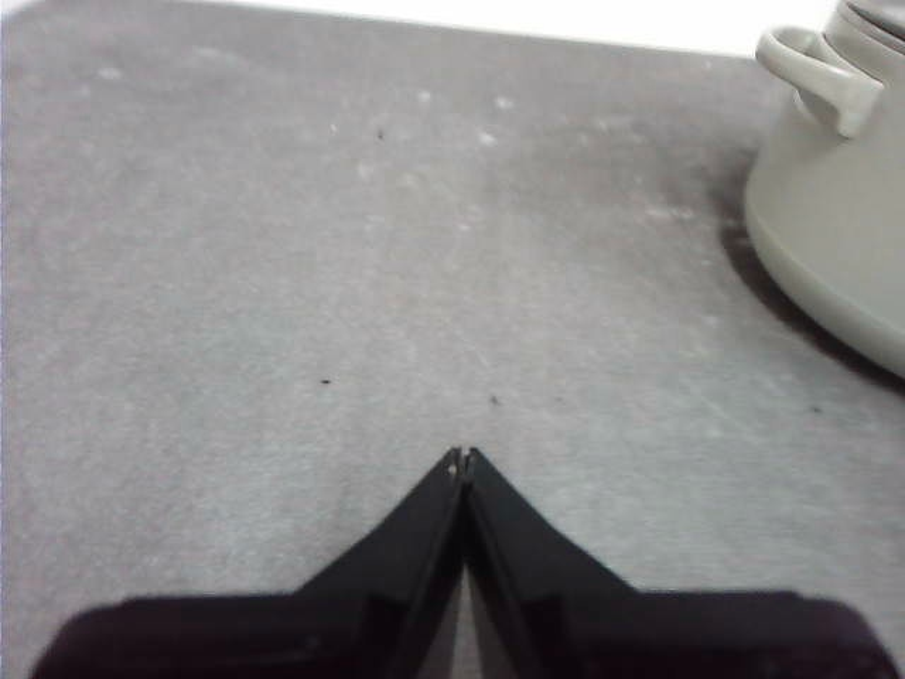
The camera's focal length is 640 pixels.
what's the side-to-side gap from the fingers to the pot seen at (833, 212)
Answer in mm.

right 169

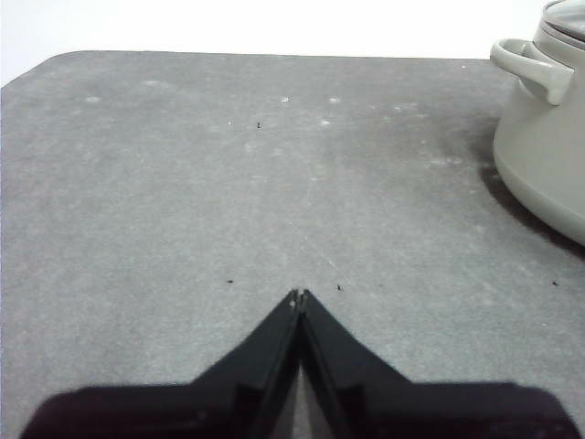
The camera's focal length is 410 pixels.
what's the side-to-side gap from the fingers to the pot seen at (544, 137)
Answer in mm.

right 175

